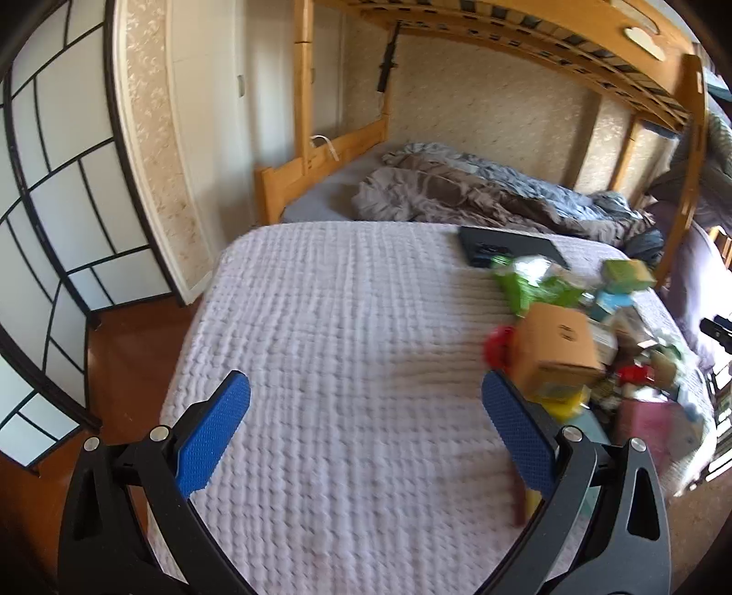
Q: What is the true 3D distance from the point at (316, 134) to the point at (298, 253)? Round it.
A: 206 cm.
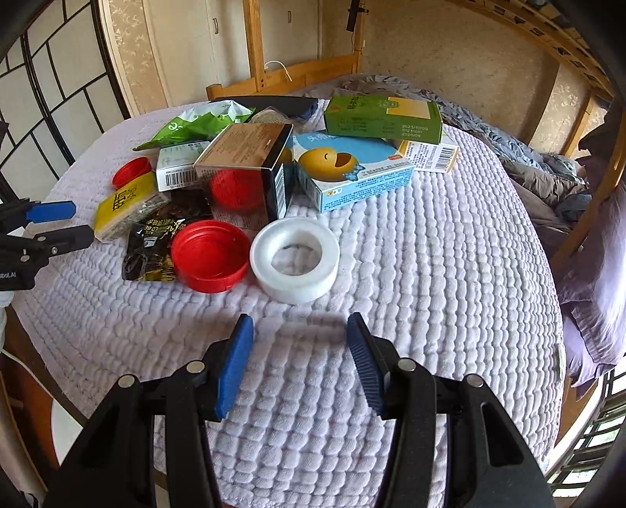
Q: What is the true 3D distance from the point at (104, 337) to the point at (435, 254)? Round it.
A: 24 cm.
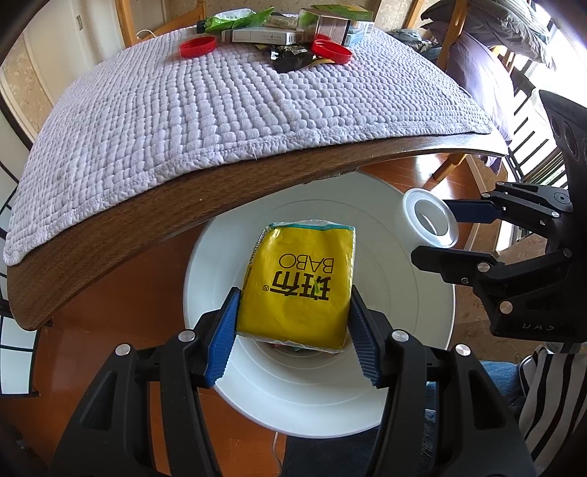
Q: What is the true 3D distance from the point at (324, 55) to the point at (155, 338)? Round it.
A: 59 cm.
